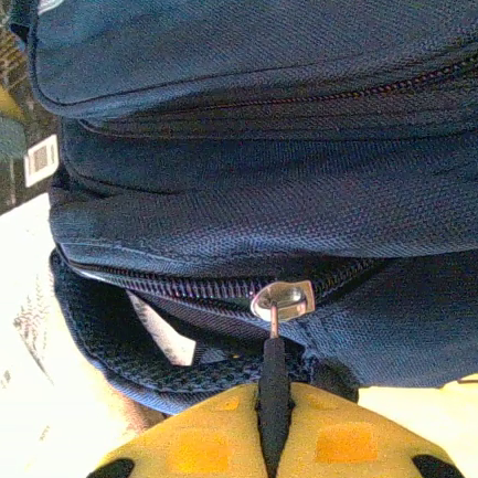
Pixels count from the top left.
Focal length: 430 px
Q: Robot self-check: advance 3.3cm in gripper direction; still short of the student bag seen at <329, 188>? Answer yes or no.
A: no
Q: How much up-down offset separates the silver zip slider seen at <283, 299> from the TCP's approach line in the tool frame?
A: 2.3cm up
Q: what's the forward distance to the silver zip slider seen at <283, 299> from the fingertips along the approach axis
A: around 0.7cm
